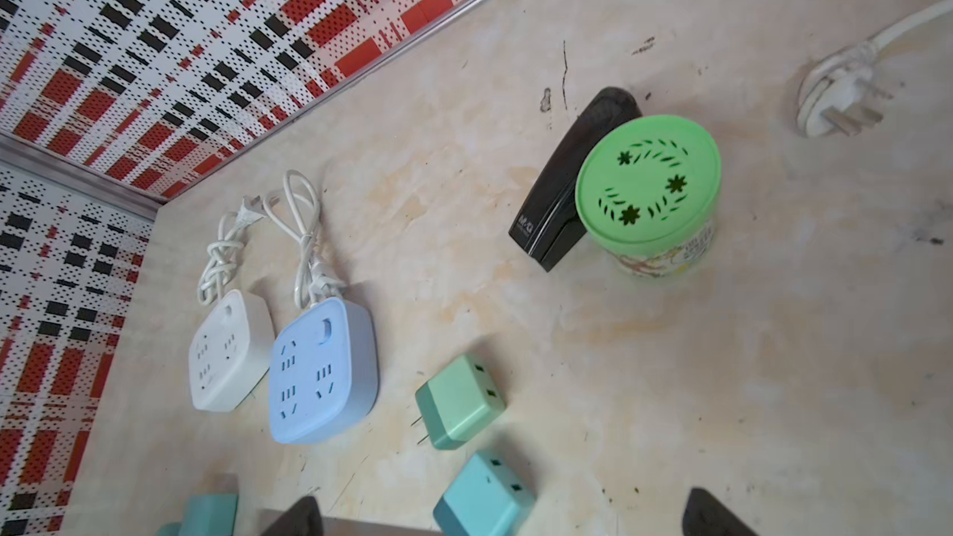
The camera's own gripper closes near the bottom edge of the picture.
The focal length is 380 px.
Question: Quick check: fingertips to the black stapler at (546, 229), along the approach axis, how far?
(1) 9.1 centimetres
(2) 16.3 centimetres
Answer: (2) 16.3 centimetres

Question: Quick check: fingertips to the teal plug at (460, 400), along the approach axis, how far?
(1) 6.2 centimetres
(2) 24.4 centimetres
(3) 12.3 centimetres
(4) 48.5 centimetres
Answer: (3) 12.3 centimetres

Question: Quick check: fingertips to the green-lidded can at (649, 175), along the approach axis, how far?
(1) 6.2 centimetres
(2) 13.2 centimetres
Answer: (2) 13.2 centimetres

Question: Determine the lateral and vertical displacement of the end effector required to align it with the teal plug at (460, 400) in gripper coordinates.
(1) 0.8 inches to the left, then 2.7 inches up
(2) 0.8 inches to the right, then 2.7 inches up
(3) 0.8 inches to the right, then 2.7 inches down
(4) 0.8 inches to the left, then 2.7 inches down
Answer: (4) 0.8 inches to the left, then 2.7 inches down

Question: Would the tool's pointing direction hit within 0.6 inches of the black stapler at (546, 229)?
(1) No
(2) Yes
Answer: (1) No

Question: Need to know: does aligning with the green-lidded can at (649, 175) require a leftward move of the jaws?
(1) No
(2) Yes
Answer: (1) No

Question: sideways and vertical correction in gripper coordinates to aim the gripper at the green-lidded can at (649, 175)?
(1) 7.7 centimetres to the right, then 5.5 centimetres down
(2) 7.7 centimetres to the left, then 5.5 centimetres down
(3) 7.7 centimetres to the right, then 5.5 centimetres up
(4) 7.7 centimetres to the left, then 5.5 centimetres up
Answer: (3) 7.7 centimetres to the right, then 5.5 centimetres up

